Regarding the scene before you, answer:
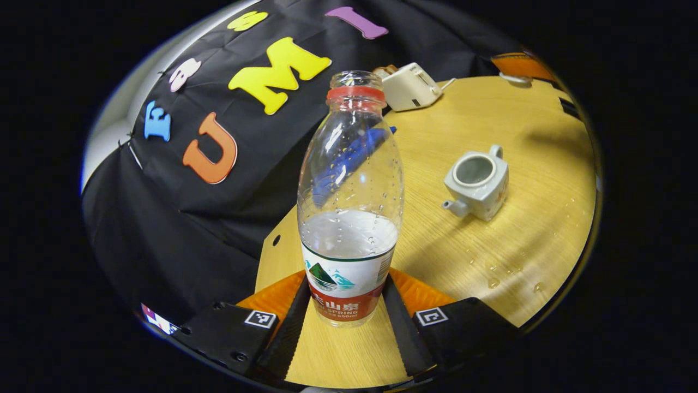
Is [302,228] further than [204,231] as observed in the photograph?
No

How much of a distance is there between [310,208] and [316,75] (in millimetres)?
668

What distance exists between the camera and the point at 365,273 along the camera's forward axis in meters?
0.092

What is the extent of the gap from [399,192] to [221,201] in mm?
803

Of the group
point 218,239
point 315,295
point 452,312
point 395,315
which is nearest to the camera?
point 452,312

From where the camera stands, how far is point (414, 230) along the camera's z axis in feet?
0.750

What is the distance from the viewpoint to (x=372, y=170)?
8.1 centimetres

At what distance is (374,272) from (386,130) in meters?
0.091

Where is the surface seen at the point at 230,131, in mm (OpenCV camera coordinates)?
(-466, -312, 523)

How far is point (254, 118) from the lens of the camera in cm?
52.4

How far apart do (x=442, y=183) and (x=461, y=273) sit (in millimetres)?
158

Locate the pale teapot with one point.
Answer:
(477, 183)

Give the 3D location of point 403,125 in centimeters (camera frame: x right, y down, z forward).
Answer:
(16.9, -26.1, 47.1)

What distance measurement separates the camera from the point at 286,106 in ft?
1.727

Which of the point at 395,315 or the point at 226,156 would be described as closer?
the point at 395,315

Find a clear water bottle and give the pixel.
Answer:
[349, 207]

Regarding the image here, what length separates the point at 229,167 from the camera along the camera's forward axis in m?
0.586

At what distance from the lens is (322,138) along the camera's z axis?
0.083 metres

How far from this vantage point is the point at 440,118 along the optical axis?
35.4 centimetres
